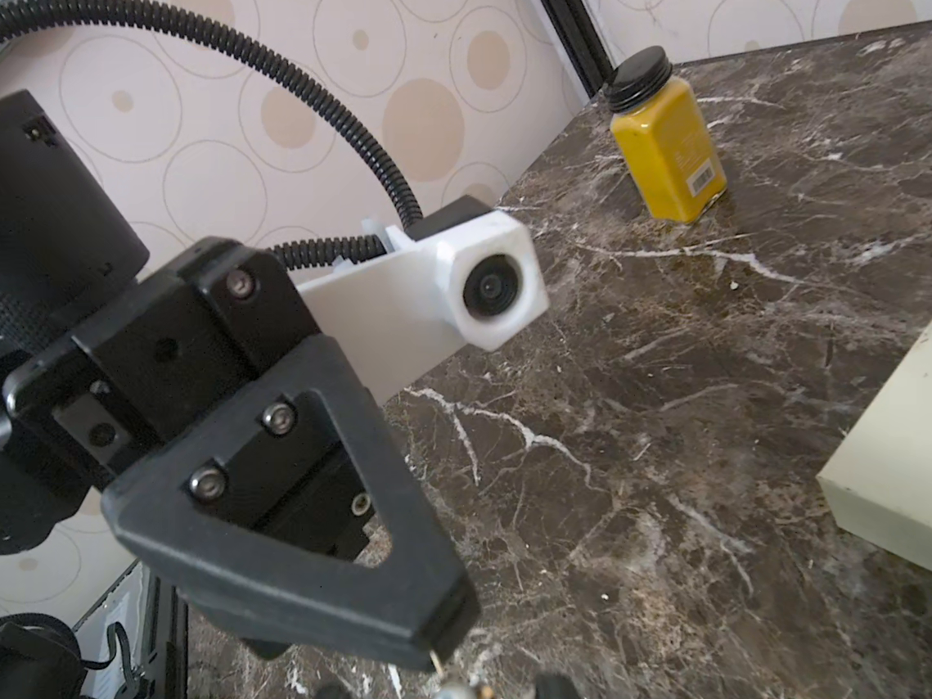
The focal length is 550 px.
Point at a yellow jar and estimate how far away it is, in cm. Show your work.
Location: (659, 126)
Edge pixels: (627, 59), (700, 214)
Size in the image = √((700 - 627)² + (214 - 59)²) = 171 px
True size ≈ 11.0 cm
Depth = focal length × true size / size in the image = 550 × 11.0 / 171 = 35.4 cm
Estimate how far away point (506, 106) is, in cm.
68.2
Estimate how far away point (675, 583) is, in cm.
25.8
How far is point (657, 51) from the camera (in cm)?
35.2
